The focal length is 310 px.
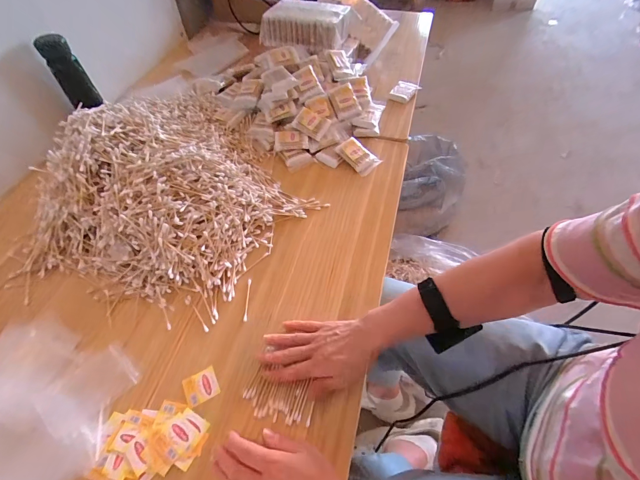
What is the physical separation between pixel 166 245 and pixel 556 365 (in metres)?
0.596

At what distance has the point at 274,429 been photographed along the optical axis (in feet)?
1.375

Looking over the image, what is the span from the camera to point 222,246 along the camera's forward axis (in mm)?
566

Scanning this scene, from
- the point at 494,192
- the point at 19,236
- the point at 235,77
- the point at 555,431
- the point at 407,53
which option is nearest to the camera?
the point at 555,431

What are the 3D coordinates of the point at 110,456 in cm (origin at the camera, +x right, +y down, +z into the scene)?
(-26.6, 27.4, 39.6)

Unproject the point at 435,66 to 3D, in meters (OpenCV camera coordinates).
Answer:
(0.746, -1.121, 2.016)

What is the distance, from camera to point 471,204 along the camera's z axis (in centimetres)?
176.8

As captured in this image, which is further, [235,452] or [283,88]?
[283,88]

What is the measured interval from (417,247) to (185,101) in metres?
0.836

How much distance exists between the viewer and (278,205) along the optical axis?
2.115ft

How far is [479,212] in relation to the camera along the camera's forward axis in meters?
1.796

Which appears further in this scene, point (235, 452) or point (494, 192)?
point (494, 192)

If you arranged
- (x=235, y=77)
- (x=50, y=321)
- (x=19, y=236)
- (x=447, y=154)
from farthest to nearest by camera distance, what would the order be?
(x=447, y=154) > (x=235, y=77) > (x=19, y=236) > (x=50, y=321)

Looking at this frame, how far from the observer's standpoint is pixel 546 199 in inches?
69.70

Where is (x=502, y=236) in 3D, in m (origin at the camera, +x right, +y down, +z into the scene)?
(1.068, -0.023, 1.834)

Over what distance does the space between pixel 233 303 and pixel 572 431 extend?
0.458 metres

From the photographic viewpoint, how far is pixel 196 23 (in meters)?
1.173

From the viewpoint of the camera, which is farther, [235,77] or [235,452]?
[235,77]

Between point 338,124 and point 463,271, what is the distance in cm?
53.4

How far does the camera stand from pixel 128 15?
3.815 feet

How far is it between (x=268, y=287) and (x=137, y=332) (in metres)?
0.231

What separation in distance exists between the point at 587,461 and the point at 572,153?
1.875m

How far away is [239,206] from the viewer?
1.964 feet
